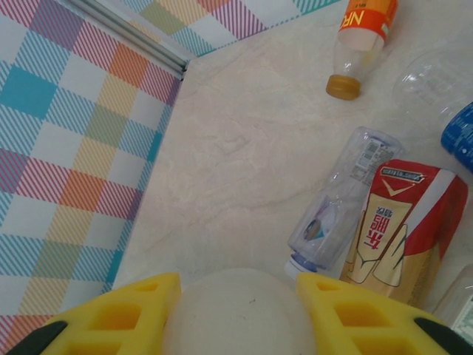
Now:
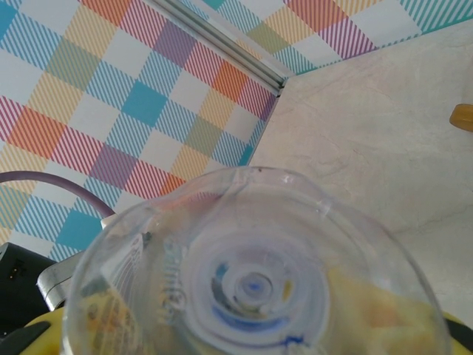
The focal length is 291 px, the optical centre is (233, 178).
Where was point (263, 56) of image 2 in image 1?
[161, 38]
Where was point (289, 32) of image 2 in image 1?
[183, 12]
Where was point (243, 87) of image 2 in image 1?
[144, 72]
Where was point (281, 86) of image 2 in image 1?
[184, 69]
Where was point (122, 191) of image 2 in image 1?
[13, 195]
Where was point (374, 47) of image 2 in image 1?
[264, 28]
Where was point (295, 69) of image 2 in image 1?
[195, 51]
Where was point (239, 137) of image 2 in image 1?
[146, 124]
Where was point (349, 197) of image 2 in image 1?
[253, 169]
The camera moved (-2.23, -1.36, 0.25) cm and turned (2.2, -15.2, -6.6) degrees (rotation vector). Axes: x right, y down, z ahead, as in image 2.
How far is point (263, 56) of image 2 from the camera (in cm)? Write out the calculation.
In image 1: (161, 38)
Lens distortion: small
With the camera's turn undone = (161, 38) rotated by (-2.2, 15.2, 6.6) degrees = (255, 52)
Shift in x = 255 - 263 = -8 px, too small to triangulate
Depth ≈ 77.6 cm
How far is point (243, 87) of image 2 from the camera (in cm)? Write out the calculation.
In image 1: (144, 72)
Lens distortion: small
With the camera's turn undone = (144, 72) rotated by (-2.2, 15.2, 6.6) degrees = (236, 84)
Shift in x = 236 - 243 = -7 px, too small to triangulate
Depth ≈ 83.2 cm
